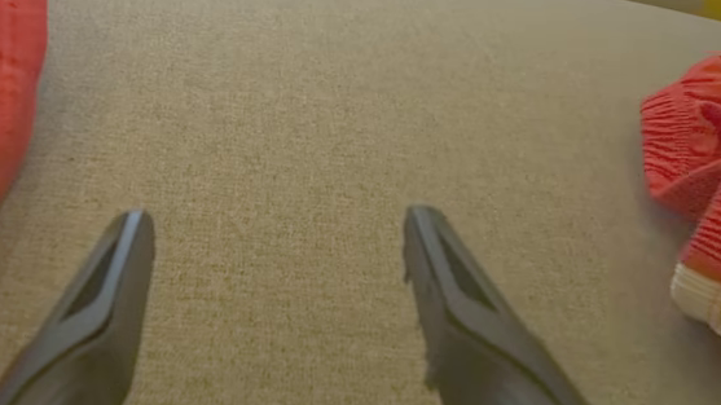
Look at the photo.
For this image, determine the depth of the surface at (338, 171). (Unit: millimetres)
235 millimeters
For this image, determine the depth of the surface at (171, 83). (Unit: millimetres)
243 millimeters
For this image, determine the depth of the surface at (398, 384). (Unit: millimetres)
185 millimeters
For this image, determine the depth of the surface at (391, 45). (Unit: millimetres)
310 millimeters
For this image, determine the depth of the surface at (207, 295). (Unit: millimetres)
184 millimeters
For this image, determine the depth of the surface at (599, 177). (Unit: millimetres)
276 millimeters
